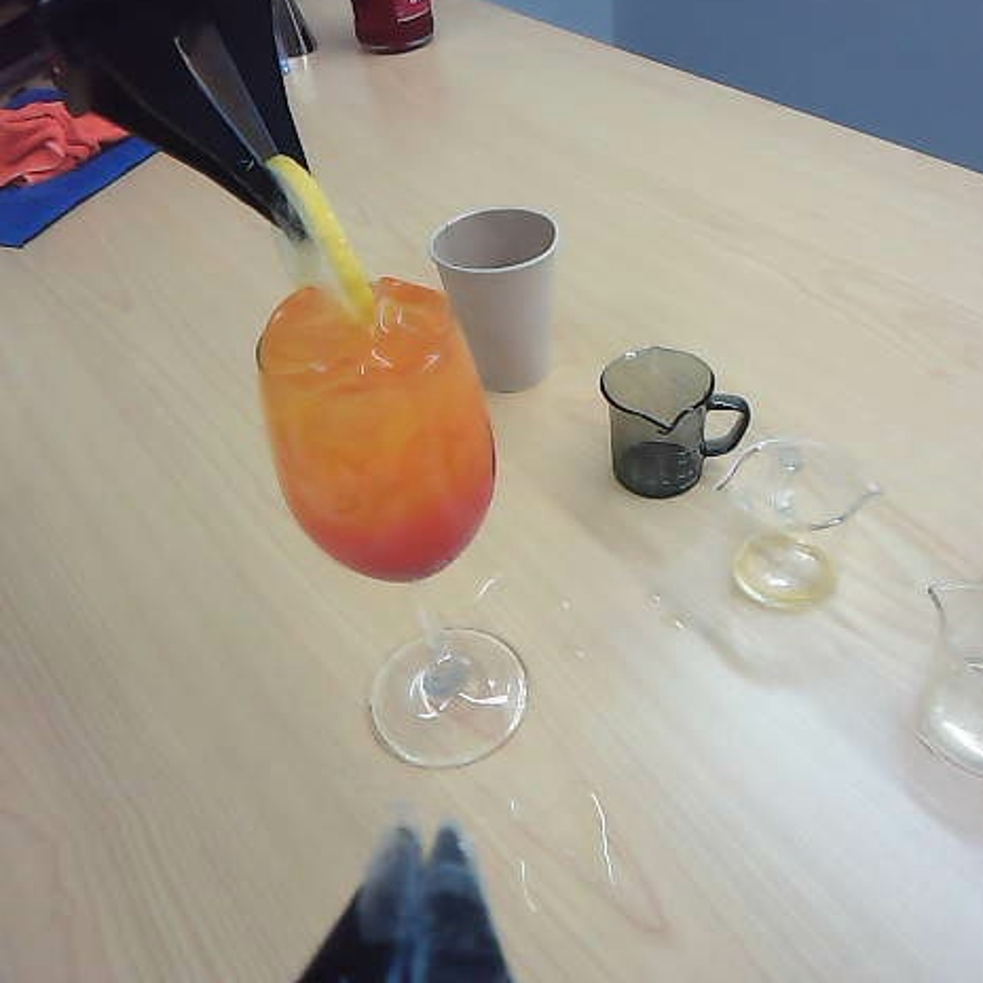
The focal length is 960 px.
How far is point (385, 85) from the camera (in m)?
1.01
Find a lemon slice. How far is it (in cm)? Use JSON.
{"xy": [303, 191], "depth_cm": 30.7}
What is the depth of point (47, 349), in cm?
69.6
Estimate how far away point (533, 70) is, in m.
0.99
